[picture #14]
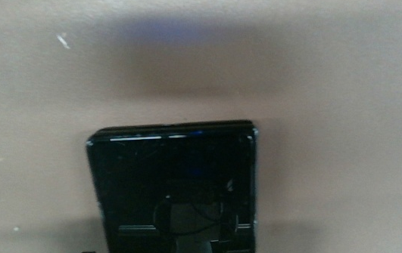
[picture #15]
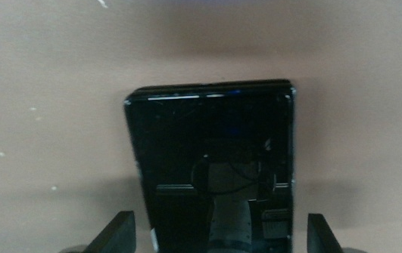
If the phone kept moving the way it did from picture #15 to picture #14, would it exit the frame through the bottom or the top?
the bottom
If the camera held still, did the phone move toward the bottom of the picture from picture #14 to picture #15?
no
